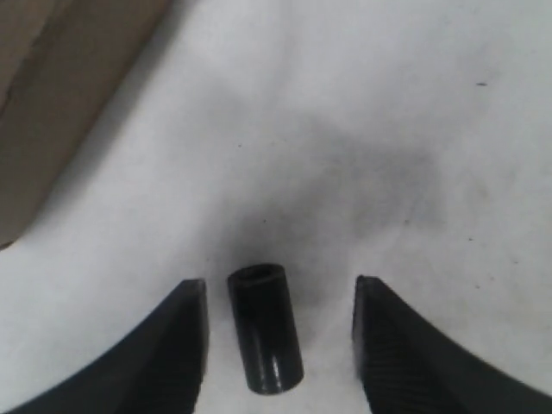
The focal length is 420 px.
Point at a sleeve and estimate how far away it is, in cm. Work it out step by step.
Position in the image: (265, 331)
Edge pixels: (253, 265), (278, 393)
Span in the image = √((278 − 253)² + (393 − 265)²) = 130 px
True span ≈ 3.6 cm
Distance from the camera = focal length × true span / span in the image = 420 × 3.6 / 130 = 11.6 cm
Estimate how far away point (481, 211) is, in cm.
13.8
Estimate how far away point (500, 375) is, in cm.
7.1
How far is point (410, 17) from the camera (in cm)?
12.9
